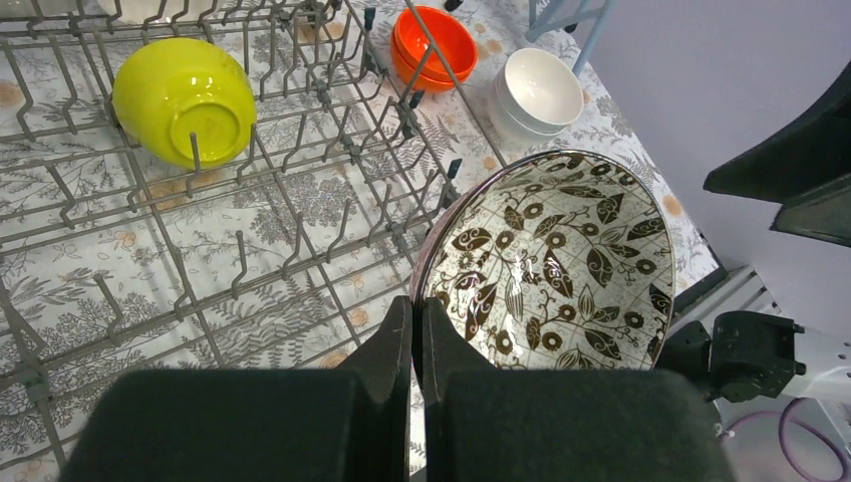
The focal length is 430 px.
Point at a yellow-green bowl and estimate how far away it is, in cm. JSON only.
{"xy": [182, 89], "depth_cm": 33.4}
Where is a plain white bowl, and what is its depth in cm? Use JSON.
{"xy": [542, 94], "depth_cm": 56.1}
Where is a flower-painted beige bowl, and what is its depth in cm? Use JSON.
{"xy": [545, 268], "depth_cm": 20.5}
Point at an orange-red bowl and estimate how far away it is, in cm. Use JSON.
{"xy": [453, 39], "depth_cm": 57.5}
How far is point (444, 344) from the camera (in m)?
0.096
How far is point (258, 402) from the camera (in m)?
0.033
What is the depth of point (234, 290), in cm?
39.5
